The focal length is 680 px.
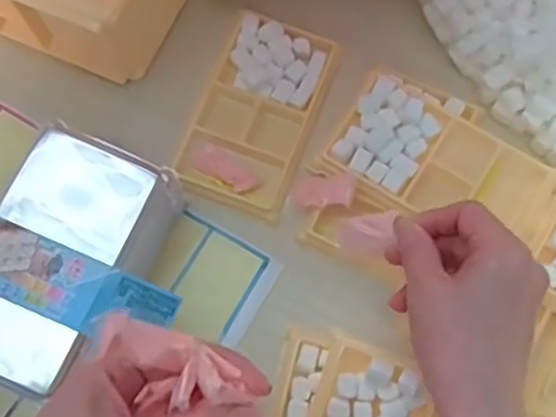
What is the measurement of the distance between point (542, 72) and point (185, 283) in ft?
0.841

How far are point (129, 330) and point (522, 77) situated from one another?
296mm

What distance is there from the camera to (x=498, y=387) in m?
0.298

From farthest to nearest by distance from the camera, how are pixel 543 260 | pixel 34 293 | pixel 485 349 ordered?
pixel 543 260 → pixel 34 293 → pixel 485 349

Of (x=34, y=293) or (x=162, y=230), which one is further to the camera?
(x=162, y=230)

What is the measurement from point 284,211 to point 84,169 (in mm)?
126

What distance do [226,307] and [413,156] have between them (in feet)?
0.486

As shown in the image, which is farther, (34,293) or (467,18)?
(467,18)

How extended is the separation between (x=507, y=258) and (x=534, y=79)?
0.155 meters

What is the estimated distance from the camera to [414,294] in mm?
339

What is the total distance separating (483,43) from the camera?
43.6 centimetres

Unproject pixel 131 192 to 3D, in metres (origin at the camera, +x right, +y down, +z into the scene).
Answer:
(-0.078, -0.008, 0.369)

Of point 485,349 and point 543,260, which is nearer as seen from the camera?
point 485,349

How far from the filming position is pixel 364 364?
0.374 metres

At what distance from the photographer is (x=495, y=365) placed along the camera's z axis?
301mm

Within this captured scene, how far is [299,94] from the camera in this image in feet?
1.465

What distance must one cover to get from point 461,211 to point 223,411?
16.3 cm

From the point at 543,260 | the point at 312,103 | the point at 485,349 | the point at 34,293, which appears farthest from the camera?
the point at 312,103

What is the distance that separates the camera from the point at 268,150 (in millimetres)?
439

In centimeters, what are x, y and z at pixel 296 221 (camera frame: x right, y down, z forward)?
(1.2, 0.8, 42.7)

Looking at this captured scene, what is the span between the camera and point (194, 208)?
1.403 ft

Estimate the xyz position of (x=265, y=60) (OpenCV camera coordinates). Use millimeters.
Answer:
(-8, -97, 450)

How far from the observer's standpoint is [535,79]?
423mm
